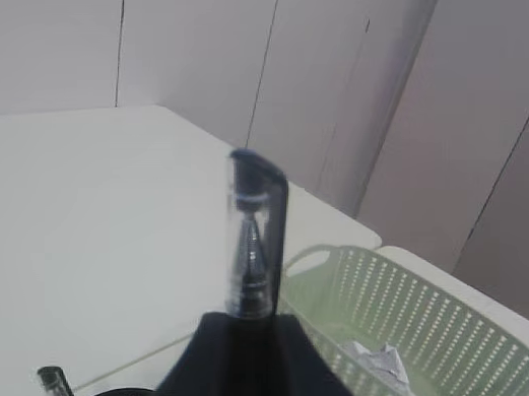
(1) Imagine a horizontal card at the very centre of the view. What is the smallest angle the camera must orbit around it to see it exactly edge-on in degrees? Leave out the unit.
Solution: 26
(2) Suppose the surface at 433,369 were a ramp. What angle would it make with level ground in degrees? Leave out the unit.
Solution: 73
